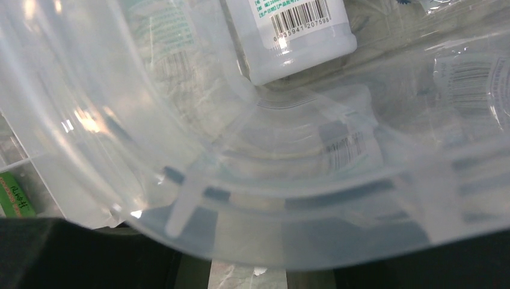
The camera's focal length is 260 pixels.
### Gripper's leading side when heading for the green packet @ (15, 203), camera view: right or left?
left

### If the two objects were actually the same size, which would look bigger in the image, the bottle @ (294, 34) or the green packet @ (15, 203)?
the bottle

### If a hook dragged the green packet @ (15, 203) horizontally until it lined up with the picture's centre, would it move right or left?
right

